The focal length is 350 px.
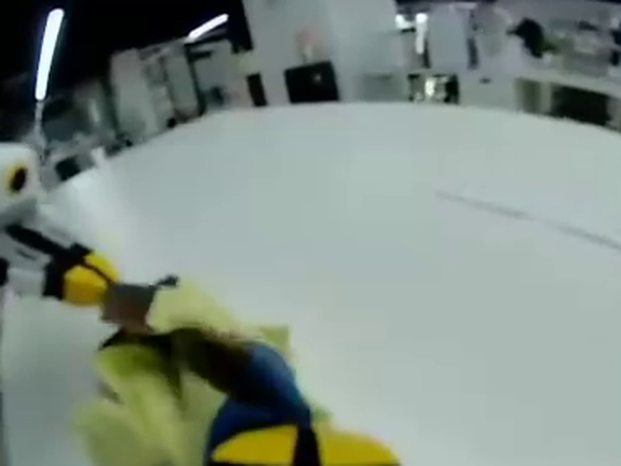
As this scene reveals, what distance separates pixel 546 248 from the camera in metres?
0.304

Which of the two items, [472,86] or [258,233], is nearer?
[258,233]

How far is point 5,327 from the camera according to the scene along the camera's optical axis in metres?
0.356

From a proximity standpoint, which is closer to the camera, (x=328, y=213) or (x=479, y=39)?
(x=328, y=213)

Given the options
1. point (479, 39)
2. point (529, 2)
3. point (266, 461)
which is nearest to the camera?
point (266, 461)

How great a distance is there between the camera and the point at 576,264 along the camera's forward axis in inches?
10.78

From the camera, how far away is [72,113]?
177.21 inches

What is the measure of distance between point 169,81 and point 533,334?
642.4 cm

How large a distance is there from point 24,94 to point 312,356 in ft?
20.555

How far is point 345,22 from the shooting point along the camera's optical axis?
248.0 centimetres

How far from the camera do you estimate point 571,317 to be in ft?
0.729

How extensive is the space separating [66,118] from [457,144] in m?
5.925

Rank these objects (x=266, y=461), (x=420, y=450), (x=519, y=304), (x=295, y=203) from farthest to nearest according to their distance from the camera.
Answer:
(x=295, y=203), (x=519, y=304), (x=420, y=450), (x=266, y=461)

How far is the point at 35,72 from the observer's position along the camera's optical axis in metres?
3.847

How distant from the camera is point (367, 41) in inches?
105.11

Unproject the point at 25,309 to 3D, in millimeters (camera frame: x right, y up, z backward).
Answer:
(-425, -105, -389)

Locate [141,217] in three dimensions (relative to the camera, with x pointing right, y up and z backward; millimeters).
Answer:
(-312, 34, -598)

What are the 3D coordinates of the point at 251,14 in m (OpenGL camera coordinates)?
(-0.526, 2.074, -2.819)

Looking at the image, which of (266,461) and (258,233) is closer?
(266,461)

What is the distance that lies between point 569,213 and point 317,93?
2.479 m

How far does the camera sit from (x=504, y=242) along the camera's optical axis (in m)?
0.330

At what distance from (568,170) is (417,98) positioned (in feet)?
9.787

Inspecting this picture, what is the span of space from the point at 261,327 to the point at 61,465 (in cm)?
20.9
